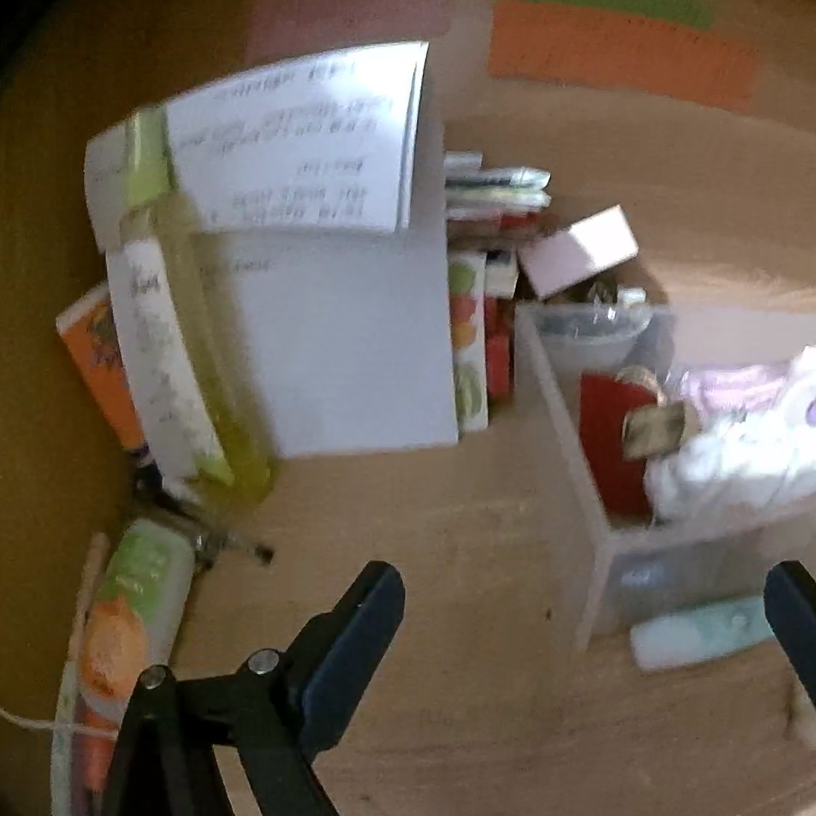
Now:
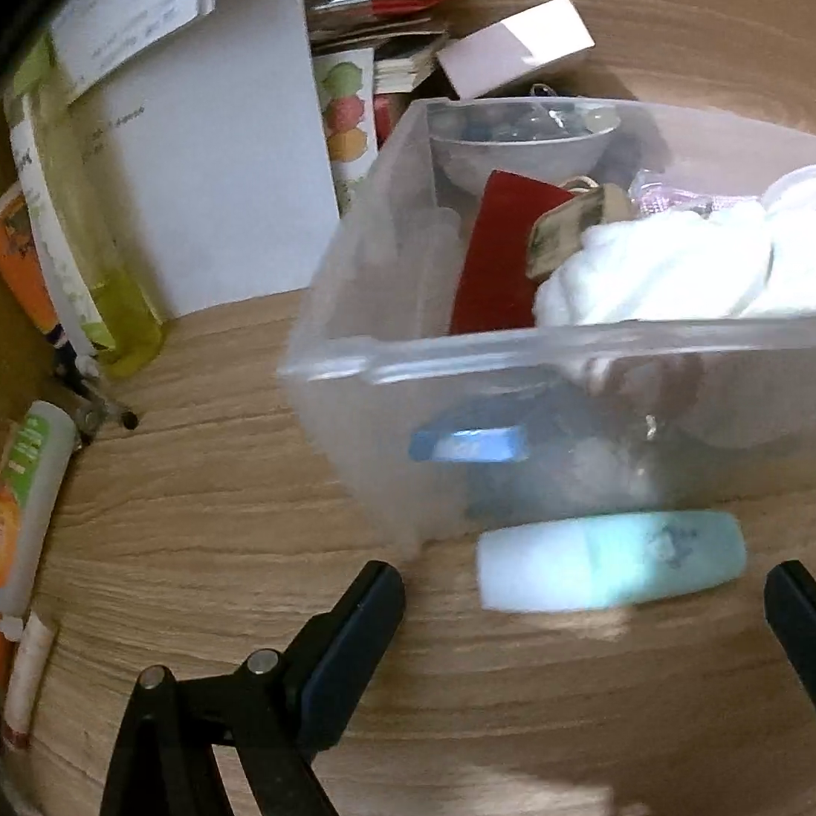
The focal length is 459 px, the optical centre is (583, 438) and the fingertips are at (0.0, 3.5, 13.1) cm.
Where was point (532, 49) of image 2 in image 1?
[593, 256]
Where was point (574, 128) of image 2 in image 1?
[623, 323]
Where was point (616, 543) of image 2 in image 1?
[710, 622]
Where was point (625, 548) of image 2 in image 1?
[718, 624]
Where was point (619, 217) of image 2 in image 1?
[694, 425]
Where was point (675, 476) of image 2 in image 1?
[734, 578]
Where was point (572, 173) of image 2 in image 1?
[626, 360]
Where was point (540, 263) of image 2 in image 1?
[635, 449]
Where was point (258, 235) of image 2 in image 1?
[375, 400]
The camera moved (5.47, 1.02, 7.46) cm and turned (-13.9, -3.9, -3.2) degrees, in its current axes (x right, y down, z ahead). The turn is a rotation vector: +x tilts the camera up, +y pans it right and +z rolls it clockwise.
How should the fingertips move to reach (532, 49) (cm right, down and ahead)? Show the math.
Same point in image 1: (593, 256)
Lens distortion: too large to triangulate
Depth ≈ 15.7 cm
Right of the camera ≈ -2.4 cm
Down from the camera ≈ -18.4 cm
From the fingertips = (right, down, depth) - fingertips = (-2.4, -18.4, 15.7) - (0.0, 3.5, 13.1) = (-2.4, -21.9, 2.6) cm
Between the fingers? no
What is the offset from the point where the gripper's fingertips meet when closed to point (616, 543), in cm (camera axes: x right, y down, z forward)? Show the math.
Same point in image 1: (710, 622)
Lens distortion: too large to triangulate
Depth ≈ 11.3 cm
Right of the camera = (x - centre x) × depth / focal length = (616 - 583) × 11.3 / 459 = 0.8 cm
Down from the camera = (y - centre y) × depth / focal length = (543 - 438) × 11.3 / 459 = 2.6 cm
From the fingertips = (right, down, depth) - fingertips = (0.8, 2.6, 11.3) - (0.0, 3.5, 13.1) = (0.8, -0.9, -1.8) cm
Between the fingers? maybe
